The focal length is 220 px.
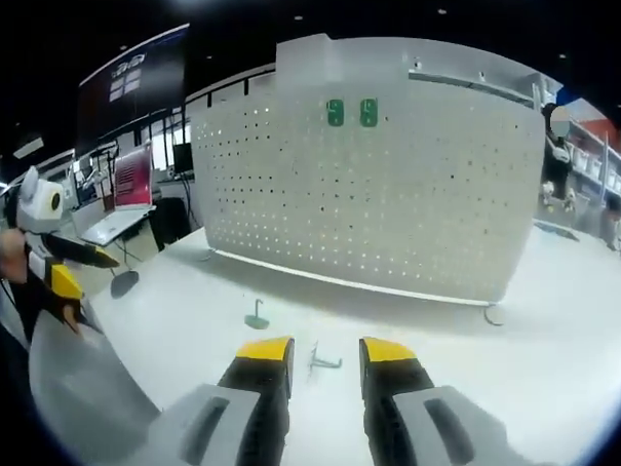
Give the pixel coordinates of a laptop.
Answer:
(119, 196)

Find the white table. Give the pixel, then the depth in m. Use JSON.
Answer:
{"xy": [463, 343], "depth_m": 0.247}

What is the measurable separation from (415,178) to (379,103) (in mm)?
124

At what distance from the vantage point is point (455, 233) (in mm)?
291

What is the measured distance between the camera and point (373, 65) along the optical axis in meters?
2.065

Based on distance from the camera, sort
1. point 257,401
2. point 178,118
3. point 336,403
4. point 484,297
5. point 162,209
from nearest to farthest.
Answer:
point 257,401 → point 336,403 → point 484,297 → point 162,209 → point 178,118

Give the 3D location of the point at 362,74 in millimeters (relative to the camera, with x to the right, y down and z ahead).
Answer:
(629, -2023, 2164)

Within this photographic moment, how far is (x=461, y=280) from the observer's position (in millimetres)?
314

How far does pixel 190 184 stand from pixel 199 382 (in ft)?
8.797

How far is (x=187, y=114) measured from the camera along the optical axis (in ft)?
14.018

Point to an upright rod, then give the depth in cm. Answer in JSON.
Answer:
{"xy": [257, 318], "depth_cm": 34.3}

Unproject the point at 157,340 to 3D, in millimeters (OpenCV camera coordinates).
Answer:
(-273, 185, 277)

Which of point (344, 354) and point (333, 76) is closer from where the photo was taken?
point (344, 354)

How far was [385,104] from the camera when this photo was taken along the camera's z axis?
0.262 meters

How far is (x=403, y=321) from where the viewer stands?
0.315m

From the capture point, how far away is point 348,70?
7.192ft

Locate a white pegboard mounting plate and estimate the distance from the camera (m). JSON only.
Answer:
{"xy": [391, 190], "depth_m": 0.312}

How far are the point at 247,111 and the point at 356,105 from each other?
0.206 m

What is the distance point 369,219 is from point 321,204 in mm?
85

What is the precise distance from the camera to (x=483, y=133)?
8.42 inches

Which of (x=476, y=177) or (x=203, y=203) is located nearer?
(x=476, y=177)
